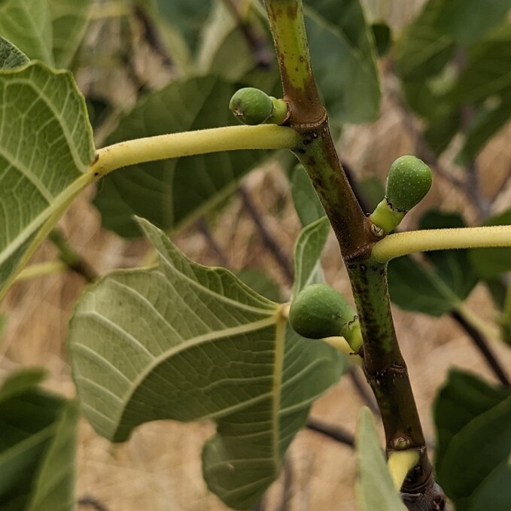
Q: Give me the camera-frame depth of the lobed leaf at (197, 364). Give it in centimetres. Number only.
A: 33.0
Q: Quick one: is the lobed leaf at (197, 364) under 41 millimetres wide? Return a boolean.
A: False
